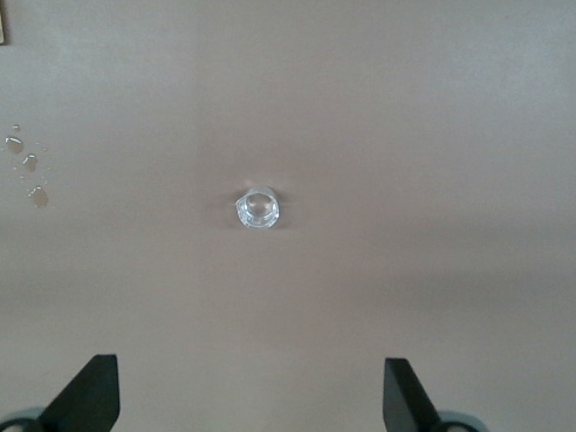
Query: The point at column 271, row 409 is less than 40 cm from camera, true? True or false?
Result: false
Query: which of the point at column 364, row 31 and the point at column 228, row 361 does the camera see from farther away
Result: The more distant is the point at column 228, row 361.
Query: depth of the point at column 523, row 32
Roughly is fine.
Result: Somewhere near 56 cm.
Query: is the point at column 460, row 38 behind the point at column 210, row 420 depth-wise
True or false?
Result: false
